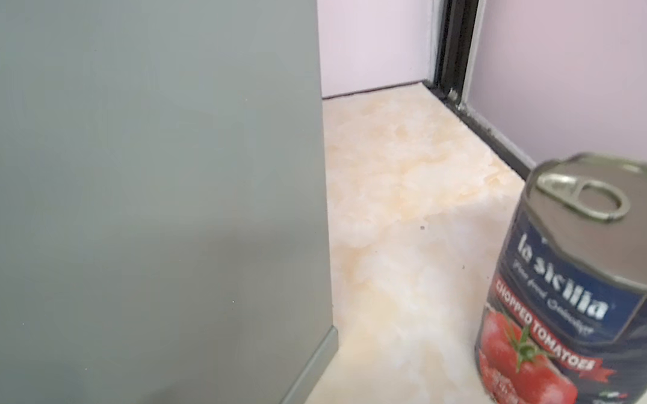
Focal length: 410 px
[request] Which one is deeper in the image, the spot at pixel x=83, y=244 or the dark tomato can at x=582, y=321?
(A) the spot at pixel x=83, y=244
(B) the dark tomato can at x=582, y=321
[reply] B
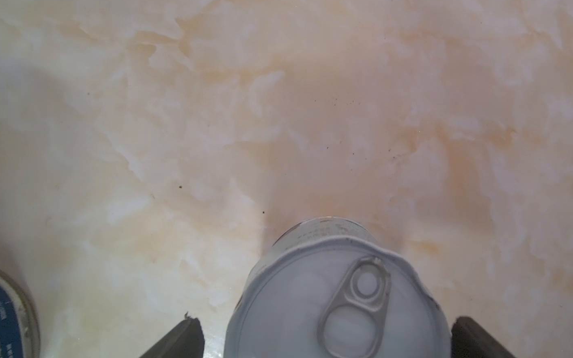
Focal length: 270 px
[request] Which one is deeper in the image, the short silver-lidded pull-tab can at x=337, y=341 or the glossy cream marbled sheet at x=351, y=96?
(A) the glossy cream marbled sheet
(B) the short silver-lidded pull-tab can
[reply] A
